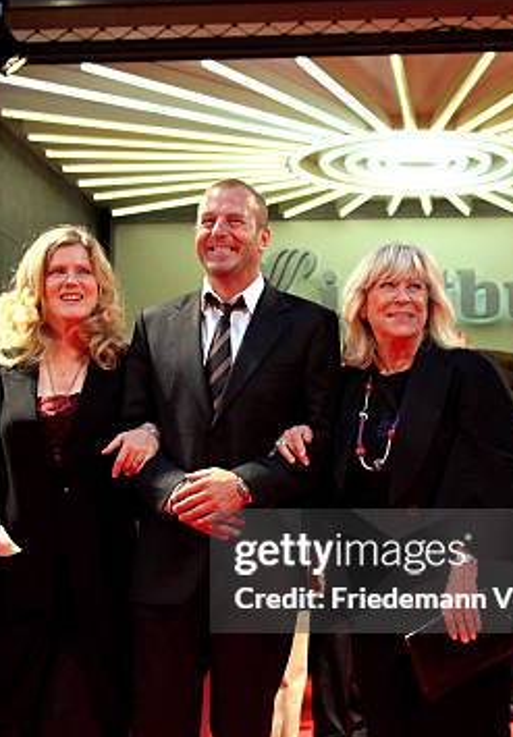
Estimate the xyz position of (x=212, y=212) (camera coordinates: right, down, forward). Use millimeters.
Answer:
(-94, -335, 3507)

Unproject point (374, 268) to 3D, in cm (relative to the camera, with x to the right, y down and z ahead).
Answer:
(25, -21, 348)

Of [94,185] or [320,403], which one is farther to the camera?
[94,185]

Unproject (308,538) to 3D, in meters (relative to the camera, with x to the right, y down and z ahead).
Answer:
(0.11, 0.36, 3.45)

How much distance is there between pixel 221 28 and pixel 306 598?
5591 mm

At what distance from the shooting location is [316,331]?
3.48m

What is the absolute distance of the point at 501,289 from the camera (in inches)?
561

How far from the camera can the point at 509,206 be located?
521 inches

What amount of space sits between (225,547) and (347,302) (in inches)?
23.5

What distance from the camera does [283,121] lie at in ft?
33.7

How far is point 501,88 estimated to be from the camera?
975cm

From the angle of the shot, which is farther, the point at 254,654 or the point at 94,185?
the point at 94,185

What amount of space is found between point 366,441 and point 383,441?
0.04m

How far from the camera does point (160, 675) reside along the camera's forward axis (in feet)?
11.0

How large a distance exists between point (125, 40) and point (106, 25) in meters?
0.21

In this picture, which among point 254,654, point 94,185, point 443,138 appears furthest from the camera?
point 94,185

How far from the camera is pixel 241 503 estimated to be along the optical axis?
329cm

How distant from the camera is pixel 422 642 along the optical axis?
10.7 ft

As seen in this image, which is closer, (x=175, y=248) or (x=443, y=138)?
(x=443, y=138)

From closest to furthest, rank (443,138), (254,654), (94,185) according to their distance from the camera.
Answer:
(254,654) < (443,138) < (94,185)

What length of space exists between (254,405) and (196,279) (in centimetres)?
1120

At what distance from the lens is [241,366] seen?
3.44 meters

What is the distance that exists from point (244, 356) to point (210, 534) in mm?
391
